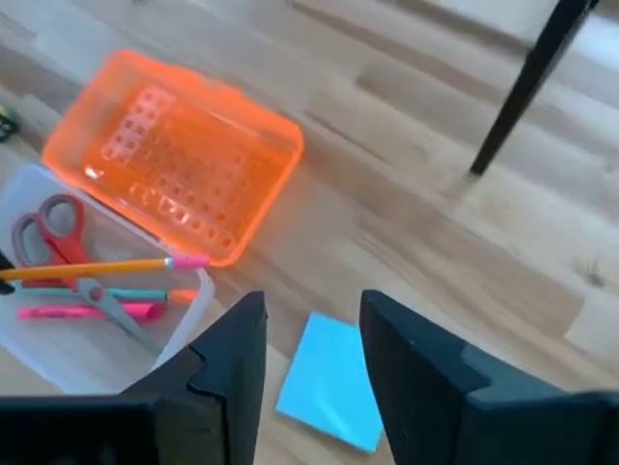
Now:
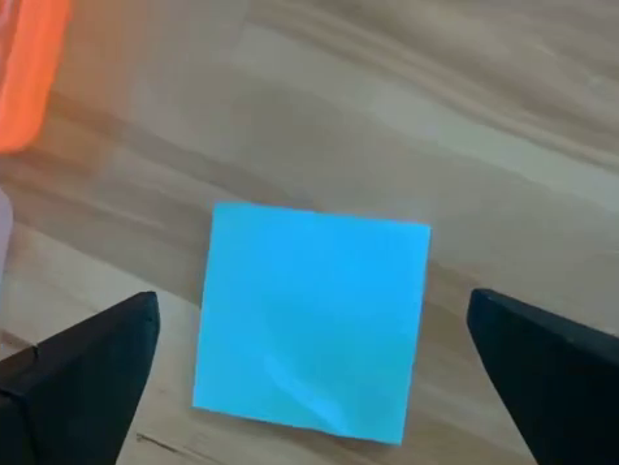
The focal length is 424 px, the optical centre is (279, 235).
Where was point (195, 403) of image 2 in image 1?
[277, 407]
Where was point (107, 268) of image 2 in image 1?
hidden
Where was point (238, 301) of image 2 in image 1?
[311, 363]
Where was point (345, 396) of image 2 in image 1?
[352, 422]
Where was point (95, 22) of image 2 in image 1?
[276, 218]
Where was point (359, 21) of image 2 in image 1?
[395, 251]
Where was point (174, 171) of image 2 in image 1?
[296, 294]
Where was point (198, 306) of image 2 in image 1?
[290, 361]
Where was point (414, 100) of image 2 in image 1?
[412, 292]
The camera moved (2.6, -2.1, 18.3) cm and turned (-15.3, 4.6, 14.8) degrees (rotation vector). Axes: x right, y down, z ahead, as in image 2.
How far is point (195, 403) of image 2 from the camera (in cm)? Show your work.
In image 1: (277, 407)
Lens distortion: small
With the camera's turn undone = (277, 407) rotated by (15.3, -4.6, -14.8) degrees = (271, 286)
Disparity in y = 286 - 403 = -117 px
Pixels from centre = 286 - 235 = 51 px
Depth = (focal length * move down - pixels from centre * move ahead) / disparity = (424 * (-2.1) - 51 * 18.3) / (-117) = (-890.4 - 933.3) / (-117) = -1823.7 / (-117) = 15.6 cm
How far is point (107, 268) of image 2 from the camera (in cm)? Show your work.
In image 1: hidden, so can't triangulate
Depth ~ 16.6 cm
